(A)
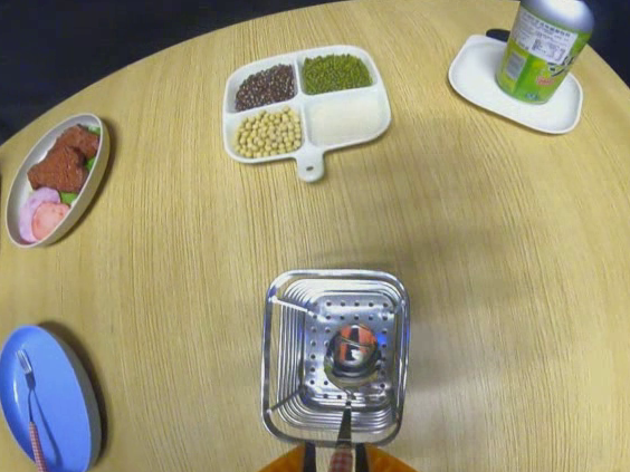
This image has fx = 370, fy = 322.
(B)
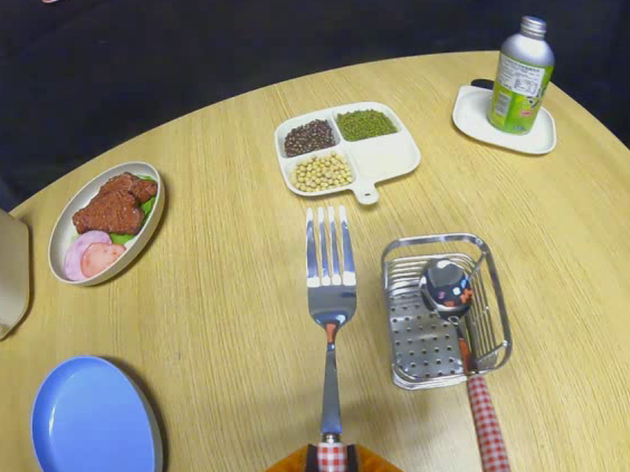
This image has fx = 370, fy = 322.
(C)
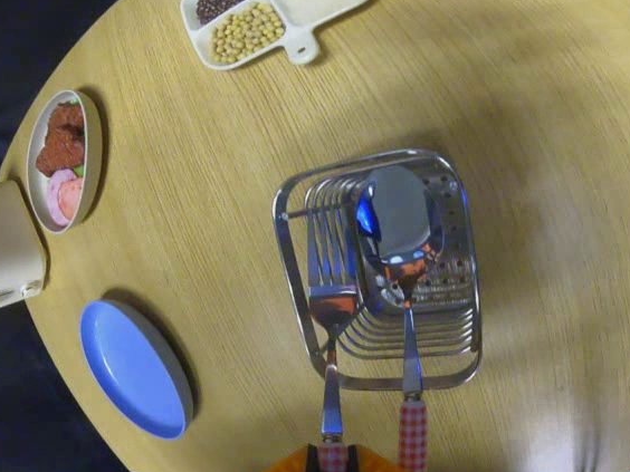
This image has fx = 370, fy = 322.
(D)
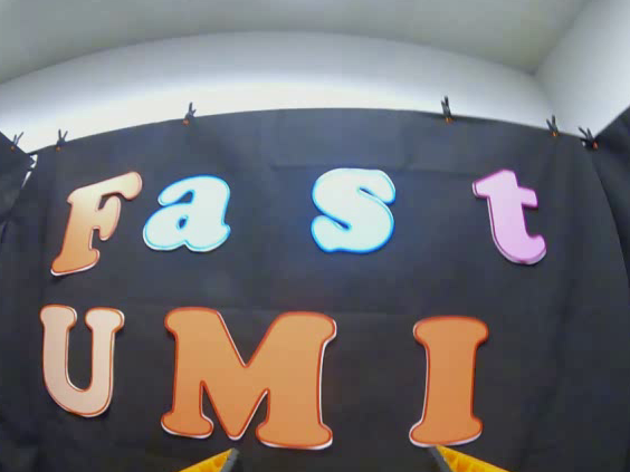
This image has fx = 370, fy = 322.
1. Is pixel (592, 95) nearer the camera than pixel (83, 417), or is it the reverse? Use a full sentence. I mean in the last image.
Between pixel (592, 95) and pixel (83, 417), the one closer to the camera is pixel (83, 417).
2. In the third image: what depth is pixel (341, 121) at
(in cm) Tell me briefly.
The image puts pixel (341, 121) at a depth of 24 centimetres.
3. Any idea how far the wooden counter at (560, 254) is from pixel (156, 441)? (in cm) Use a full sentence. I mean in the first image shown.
Pixel (156, 441) lies at a distance from the wooden counter at (560, 254) of about 42 centimetres.
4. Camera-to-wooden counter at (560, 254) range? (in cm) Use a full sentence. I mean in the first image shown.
From the lens, the wooden counter at (560, 254) is about 26 centimetres away.
